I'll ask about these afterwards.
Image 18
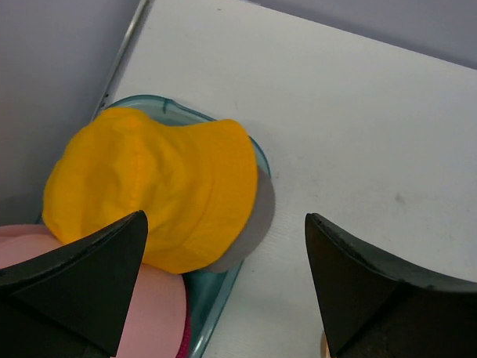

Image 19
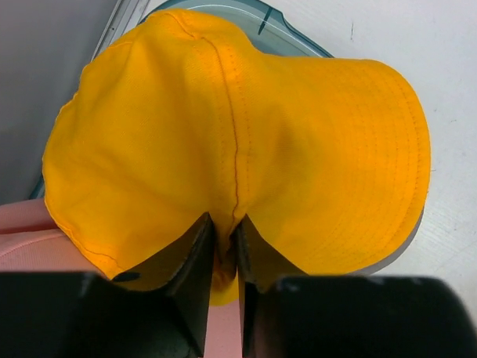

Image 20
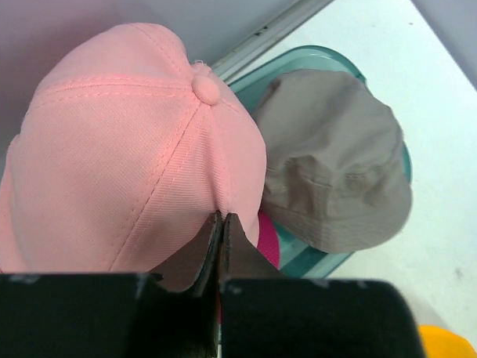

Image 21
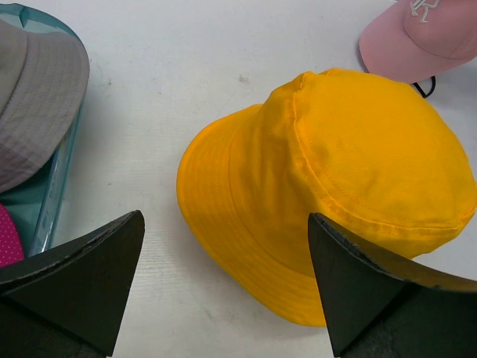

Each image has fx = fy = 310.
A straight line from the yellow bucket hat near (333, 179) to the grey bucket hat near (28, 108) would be 25.7 centimetres long.
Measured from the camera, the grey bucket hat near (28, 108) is 26.1 centimetres away.
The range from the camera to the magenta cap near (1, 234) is 25.3 centimetres.
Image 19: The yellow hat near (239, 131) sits 13.5 centimetres from the camera.
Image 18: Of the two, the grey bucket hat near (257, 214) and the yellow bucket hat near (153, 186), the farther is the grey bucket hat.
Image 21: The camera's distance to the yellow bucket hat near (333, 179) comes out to 17.7 centimetres.
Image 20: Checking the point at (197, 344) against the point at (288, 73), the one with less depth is the point at (197, 344).
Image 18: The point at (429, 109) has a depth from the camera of 50.5 centimetres.
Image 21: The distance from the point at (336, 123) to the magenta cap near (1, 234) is 27.7 centimetres.
